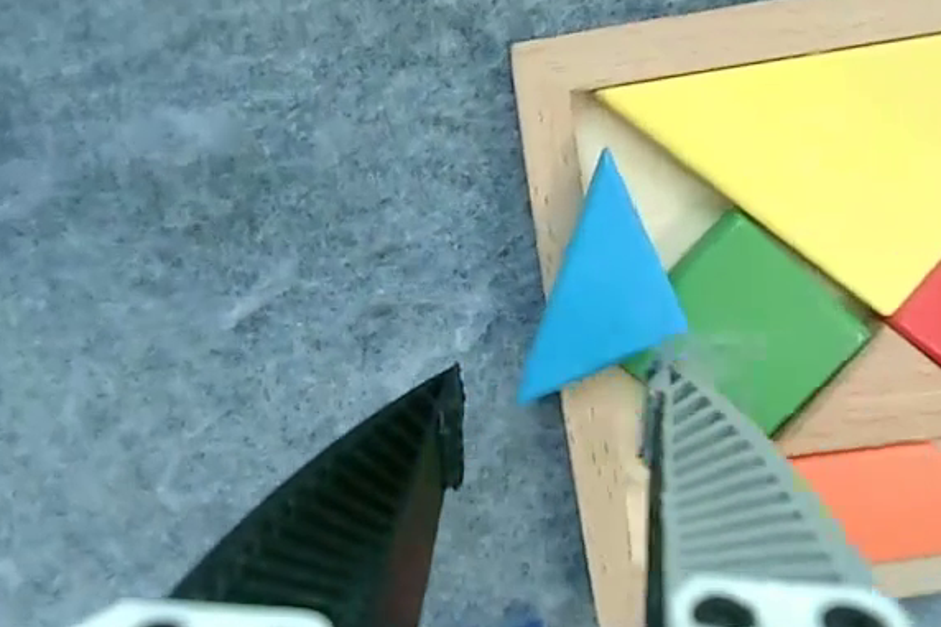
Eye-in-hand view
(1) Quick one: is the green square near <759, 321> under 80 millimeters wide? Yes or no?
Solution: Yes
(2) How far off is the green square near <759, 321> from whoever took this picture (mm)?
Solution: 137 millimeters
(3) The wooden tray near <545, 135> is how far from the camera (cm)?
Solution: 13.2 centimeters
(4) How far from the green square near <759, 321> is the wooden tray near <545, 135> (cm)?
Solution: 5.2 centimeters
